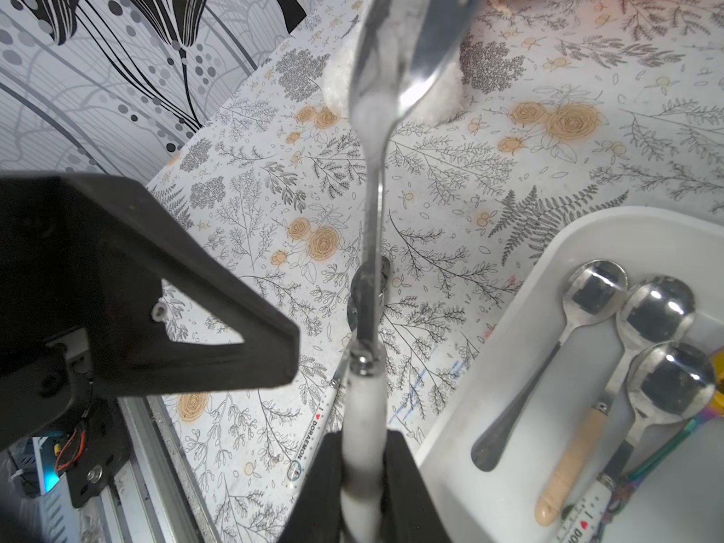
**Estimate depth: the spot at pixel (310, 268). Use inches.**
13.0 inches

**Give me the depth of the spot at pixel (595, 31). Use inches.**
12.4 inches

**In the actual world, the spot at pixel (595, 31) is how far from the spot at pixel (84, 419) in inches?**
26.2 inches

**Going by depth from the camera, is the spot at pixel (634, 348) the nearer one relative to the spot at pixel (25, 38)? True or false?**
true

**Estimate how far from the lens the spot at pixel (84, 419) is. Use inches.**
13.4 inches

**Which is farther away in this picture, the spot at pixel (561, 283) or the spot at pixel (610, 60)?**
the spot at pixel (610, 60)

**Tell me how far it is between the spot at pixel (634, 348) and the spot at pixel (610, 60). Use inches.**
10.3 inches

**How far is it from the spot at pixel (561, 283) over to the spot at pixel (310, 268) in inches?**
8.9 inches

